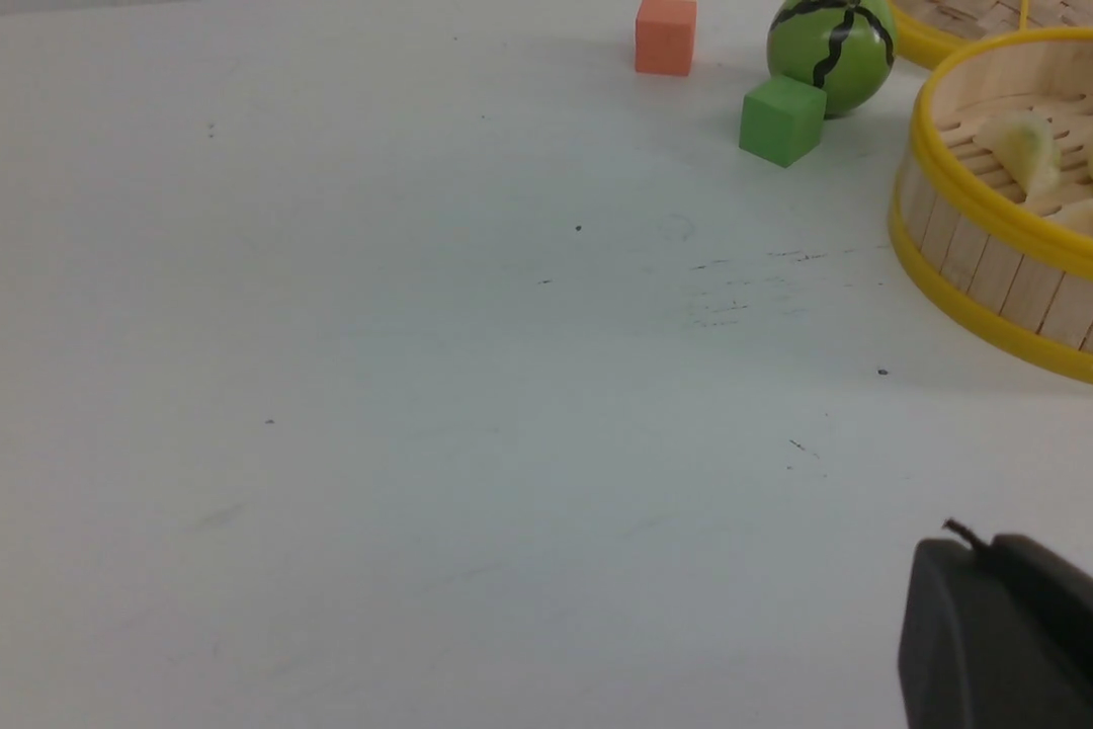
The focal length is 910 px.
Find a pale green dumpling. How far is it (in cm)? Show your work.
Location: (1013, 135)
Edge pixels: (996, 116), (1058, 183)
Apparent size = sqrt((1058 - 996)**2 + (183 - 116)**2) = 91 px
Physical size ~ 4.8 cm
Distance from the camera = focal length * physical size / apparent size = 910 * 4.8 / 91 = 48.0 cm
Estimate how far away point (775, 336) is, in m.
0.42
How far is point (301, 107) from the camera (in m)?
0.58
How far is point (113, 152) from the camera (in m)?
0.54
